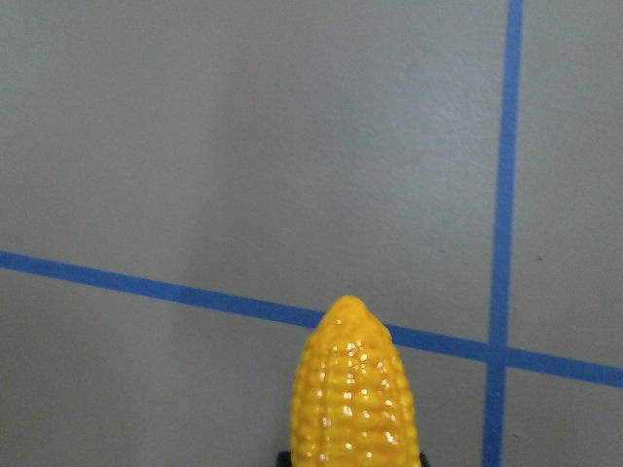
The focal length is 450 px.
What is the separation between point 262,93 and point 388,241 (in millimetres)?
129

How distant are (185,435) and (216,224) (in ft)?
0.390

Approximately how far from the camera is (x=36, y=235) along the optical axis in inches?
10.98

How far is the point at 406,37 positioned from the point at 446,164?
9.6cm

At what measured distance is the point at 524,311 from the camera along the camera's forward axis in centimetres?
24.7

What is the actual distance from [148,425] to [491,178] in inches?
9.49

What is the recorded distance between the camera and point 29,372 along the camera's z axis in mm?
255

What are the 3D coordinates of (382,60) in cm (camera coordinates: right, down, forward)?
(4.7, -11.4, 29.9)

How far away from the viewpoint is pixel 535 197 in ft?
0.870

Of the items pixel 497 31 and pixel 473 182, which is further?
pixel 497 31

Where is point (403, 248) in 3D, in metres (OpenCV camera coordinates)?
(0.053, 0.010, 0.261)

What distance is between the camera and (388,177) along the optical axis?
0.901ft

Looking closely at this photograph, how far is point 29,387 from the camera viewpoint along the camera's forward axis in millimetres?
253

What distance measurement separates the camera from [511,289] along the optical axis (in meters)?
0.251

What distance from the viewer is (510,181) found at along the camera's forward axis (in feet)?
0.883

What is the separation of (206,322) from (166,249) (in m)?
0.051

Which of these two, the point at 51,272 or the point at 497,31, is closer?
the point at 51,272

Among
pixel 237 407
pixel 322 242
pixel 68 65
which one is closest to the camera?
pixel 237 407

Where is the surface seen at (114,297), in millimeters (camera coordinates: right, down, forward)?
(-116, 39, 265)

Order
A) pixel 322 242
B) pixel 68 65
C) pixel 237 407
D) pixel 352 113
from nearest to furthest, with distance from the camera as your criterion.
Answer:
pixel 237 407 < pixel 322 242 < pixel 352 113 < pixel 68 65

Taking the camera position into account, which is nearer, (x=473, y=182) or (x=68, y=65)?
(x=473, y=182)

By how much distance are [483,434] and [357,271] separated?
0.347 feet

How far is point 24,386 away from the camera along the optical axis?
0.831ft
